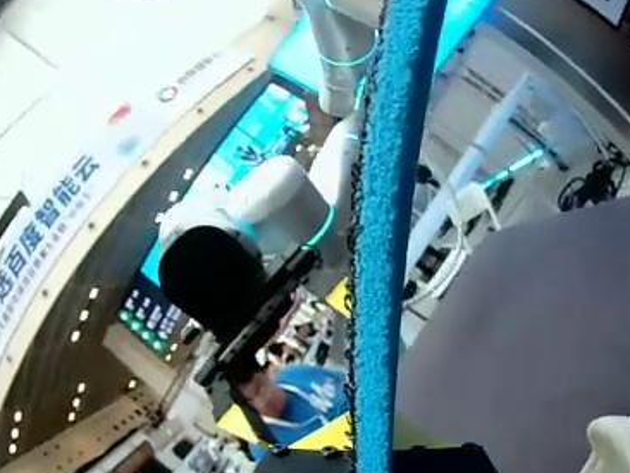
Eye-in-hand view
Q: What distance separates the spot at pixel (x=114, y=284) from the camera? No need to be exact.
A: 6.3 m
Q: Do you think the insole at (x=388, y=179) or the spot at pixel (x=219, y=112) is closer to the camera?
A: The insole at (x=388, y=179)
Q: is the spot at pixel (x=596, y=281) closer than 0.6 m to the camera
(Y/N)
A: Y
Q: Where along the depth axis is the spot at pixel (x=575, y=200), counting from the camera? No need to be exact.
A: 2.0 m
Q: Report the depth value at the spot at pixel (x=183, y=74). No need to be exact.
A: 5.9 m
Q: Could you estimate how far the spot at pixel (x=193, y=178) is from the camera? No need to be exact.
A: 6.6 m
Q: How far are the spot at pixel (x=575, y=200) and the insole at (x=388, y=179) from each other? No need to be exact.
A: 2.6 m
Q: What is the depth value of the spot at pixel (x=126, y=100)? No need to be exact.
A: 5.5 m
